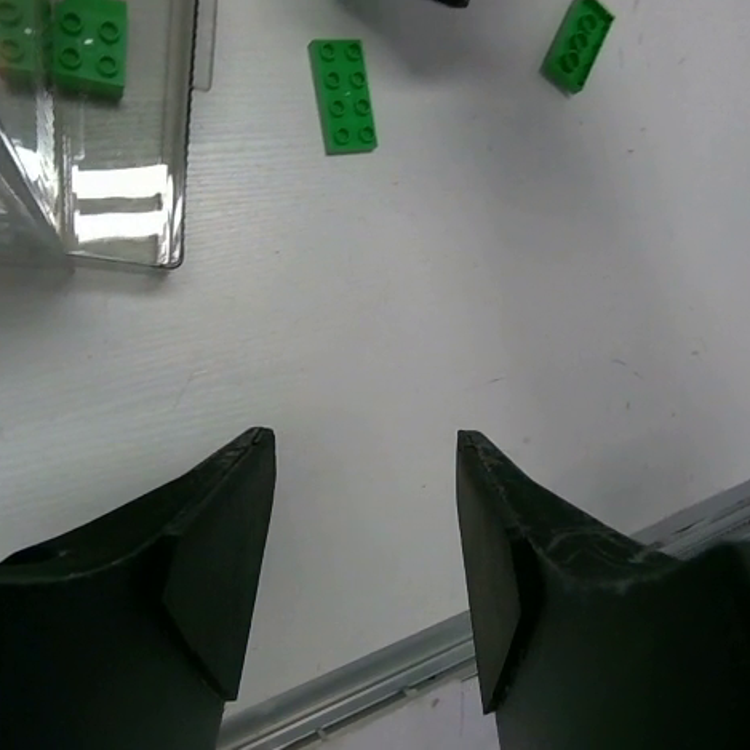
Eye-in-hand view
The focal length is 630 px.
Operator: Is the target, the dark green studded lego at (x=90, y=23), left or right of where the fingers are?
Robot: left
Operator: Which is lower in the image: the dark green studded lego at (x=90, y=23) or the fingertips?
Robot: the fingertips
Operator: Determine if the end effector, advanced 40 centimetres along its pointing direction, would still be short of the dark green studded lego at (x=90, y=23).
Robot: no
